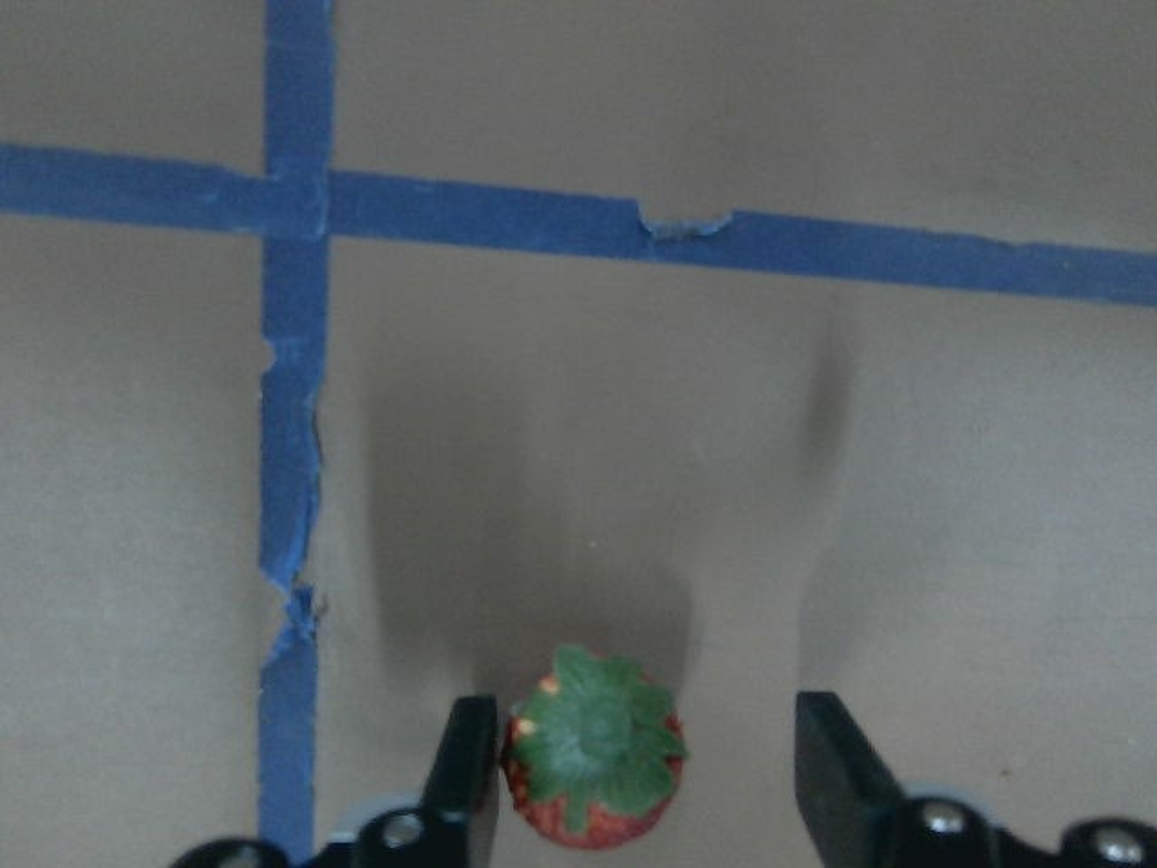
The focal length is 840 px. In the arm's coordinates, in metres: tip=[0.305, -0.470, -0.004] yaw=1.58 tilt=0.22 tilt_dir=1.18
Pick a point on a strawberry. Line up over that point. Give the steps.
Strawberry: pixel (592, 751)
Going straight down, the gripper lands at: (645, 739)
Offset right in the picture ≈ -0.016 m
Offset up in the picture ≈ 0.015 m
Picture right, in the arm's axes = (cos(yaw), sin(yaw)) = (cos(1.58), sin(1.58)) = (-0.009, 1.000)
Picture up, in the arm's axes = (-sin(yaw), cos(yaw)) = (-1.000, -0.009)
Move = offset right × picture right + offset up × picture up = -0.016 × (-0.009, 1.000) + 0.015 × (-1.000, -0.009) = (-0.015, -0.016) m
Goal = tip + move = (0.305, -0.470) + (-0.015, -0.016) = (0.290, -0.486) m
Distance to move = √((-0.015)² + (-0.016)²) = 0.022 m
Lined up before the move (within 0.02 m)? 0.022 ≥ 0.02, so no
